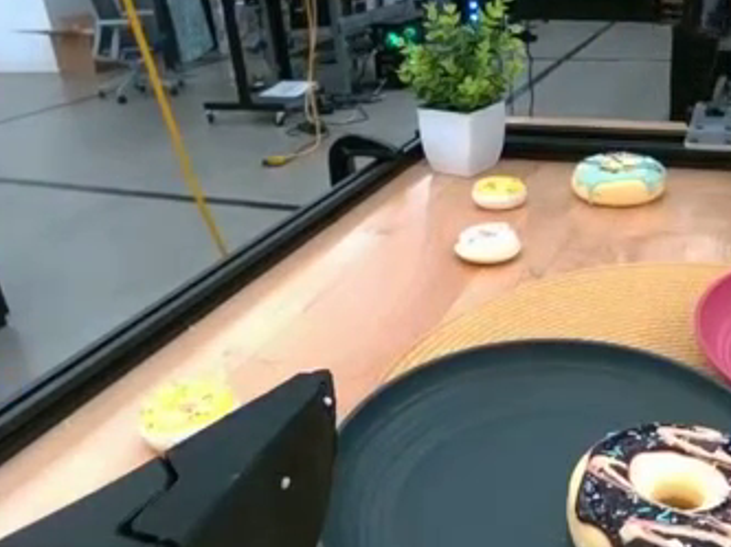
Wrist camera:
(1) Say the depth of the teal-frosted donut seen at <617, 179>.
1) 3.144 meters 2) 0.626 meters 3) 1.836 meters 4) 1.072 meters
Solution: 2) 0.626 meters
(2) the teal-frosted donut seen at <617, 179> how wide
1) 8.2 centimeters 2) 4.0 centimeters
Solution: 1) 8.2 centimeters
